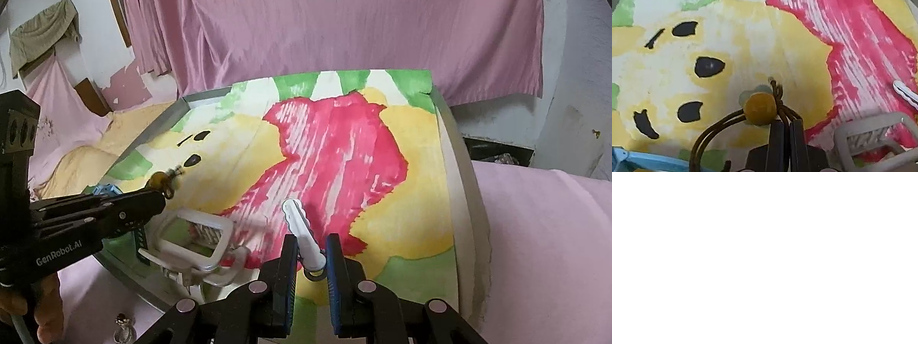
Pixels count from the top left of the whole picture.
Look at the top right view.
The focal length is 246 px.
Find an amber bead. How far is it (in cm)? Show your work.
Location: (759, 106)
Edge pixels: (756, 93), (763, 125)
Span in pixels = √((763 − 756)² + (125 − 93)²) = 33 px
Actual span ≈ 1.7 cm
Depth = focal length × actual span / span in pixels = 246 × 1.7 / 33 = 12.7 cm
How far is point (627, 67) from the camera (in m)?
0.159
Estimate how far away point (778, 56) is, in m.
0.198
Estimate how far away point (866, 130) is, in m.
0.133
